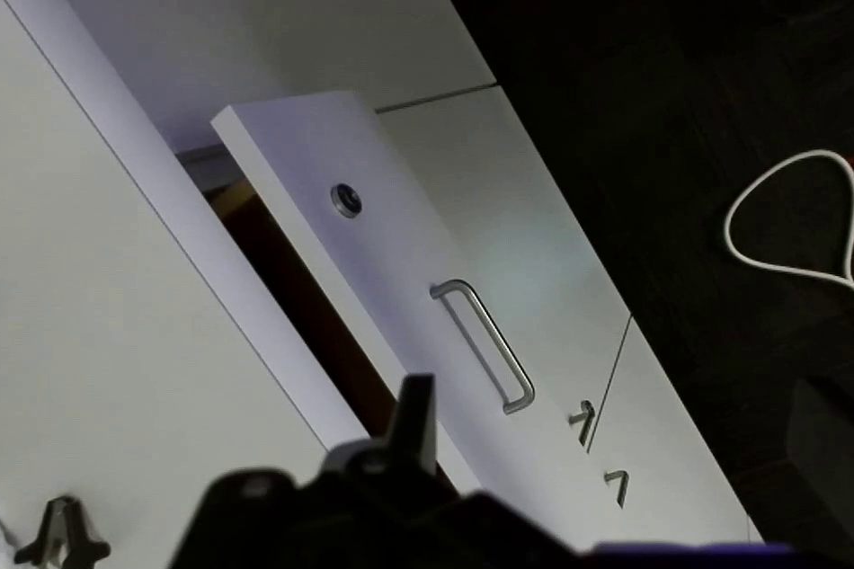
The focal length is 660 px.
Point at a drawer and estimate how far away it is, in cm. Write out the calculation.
Location: (460, 137)
Edge pixels: (438, 101), (605, 391)
Size in pixels = √((605 - 438)² + (391 - 101)²) = 335 px
Actual size ≈ 44.3 cm
Depth = focal length · actual size / size in pixels = 660 · 44.3 / 335 = 87.3 cm
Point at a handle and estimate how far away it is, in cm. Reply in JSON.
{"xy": [452, 286], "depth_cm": 47.4}
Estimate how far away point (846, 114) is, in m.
1.03
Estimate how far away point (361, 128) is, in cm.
49.9
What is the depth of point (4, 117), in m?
0.38
